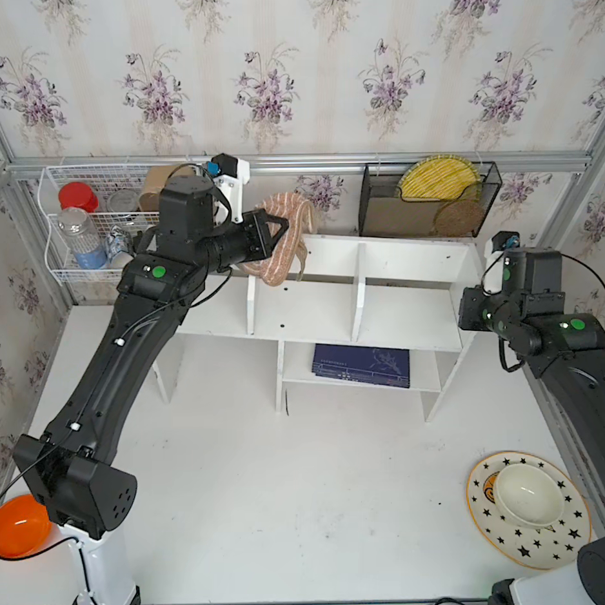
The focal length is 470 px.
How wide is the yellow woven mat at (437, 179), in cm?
12.7
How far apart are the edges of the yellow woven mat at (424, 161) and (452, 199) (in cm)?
10.5
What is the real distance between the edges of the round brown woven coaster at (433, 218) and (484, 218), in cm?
10.6
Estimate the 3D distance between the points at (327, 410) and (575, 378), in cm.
57.1
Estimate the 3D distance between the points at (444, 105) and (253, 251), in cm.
55.8
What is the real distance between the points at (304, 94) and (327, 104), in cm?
4.8
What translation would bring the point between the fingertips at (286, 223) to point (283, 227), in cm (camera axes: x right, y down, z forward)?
-0.4, 0.9, -1.3
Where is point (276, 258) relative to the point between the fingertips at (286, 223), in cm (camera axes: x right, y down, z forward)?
-1.5, 5.8, -2.0
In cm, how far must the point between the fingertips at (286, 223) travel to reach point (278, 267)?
7.3
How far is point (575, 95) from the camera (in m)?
0.900
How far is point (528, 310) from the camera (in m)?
0.577
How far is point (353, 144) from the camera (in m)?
0.973
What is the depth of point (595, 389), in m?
0.490
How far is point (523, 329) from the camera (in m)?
0.552
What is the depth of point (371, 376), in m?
0.903
